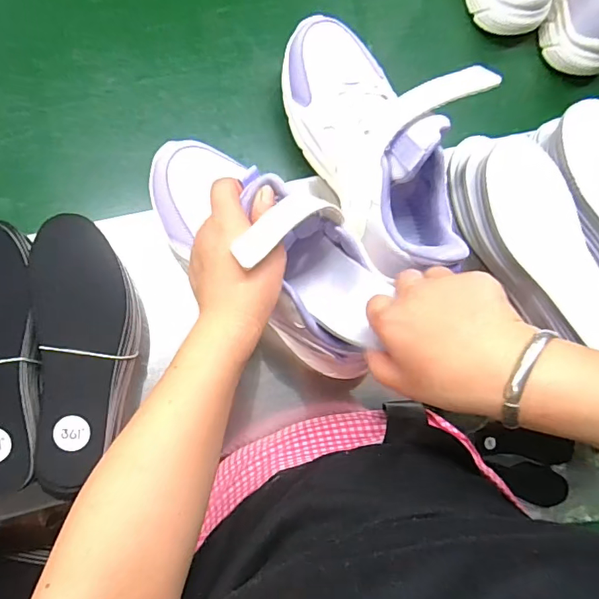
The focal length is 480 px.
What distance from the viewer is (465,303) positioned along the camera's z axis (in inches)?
10.91

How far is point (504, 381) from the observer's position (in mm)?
247

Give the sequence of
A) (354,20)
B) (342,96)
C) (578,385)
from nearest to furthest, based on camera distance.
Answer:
(578,385), (342,96), (354,20)

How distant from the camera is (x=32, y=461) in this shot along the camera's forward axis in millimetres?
356

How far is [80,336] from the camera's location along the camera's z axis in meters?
0.377

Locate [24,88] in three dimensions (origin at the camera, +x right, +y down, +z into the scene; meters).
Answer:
(-0.264, -0.198, 0.474)

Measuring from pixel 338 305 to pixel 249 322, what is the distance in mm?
105

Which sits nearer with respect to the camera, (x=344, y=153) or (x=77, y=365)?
(x=77, y=365)

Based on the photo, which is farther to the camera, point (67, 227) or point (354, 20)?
point (354, 20)

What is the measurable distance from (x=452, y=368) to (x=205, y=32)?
43.1 centimetres

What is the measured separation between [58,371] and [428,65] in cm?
49.8

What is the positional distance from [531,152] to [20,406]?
50.4cm

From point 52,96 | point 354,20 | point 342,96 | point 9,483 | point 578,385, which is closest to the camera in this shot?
point 578,385

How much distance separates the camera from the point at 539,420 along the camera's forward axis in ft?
0.787

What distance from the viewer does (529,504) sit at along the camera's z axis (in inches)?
44.38

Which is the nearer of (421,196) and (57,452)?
(57,452)

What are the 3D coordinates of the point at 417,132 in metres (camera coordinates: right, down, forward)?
(0.084, -0.118, 0.374)

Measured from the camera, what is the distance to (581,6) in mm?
546

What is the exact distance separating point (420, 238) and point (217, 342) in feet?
0.828

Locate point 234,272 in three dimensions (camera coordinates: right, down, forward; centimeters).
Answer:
(-4.2, -1.6, 31.1)

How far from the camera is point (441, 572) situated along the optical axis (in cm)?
18.3

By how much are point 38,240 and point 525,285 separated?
0.430 m

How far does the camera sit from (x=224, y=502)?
0.346 m
